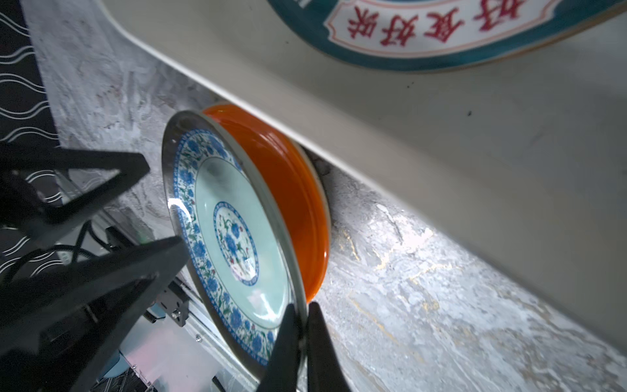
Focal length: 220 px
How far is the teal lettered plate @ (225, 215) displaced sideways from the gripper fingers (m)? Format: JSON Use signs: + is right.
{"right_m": -0.051}

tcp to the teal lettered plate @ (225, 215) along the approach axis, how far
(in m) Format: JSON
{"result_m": 0.064}

